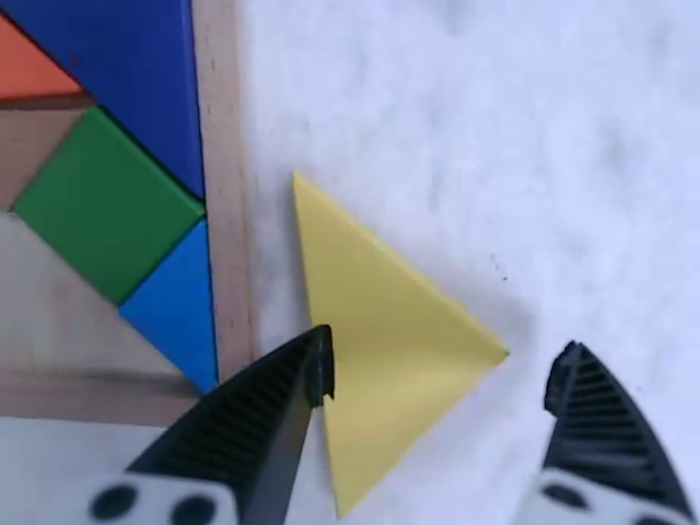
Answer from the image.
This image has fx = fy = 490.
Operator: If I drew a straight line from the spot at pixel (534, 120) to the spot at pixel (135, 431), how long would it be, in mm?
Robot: That's roughly 140 millimeters.
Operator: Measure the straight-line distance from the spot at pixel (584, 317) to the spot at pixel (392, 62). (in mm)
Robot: I'd say 78 millimeters.
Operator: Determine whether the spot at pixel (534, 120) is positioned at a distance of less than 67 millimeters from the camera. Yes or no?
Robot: No.
